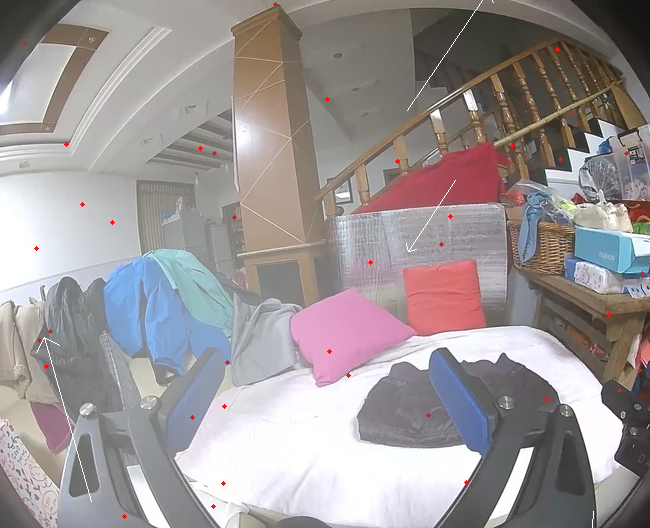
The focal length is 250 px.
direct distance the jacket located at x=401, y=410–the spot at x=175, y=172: 524 cm
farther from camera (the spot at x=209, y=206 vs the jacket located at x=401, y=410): The spot at x=209, y=206
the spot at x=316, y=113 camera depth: 309 cm
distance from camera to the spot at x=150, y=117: 188 cm
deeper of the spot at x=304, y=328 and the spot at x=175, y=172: The spot at x=175, y=172
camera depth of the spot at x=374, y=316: 92 cm
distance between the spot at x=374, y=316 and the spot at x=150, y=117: 314 cm
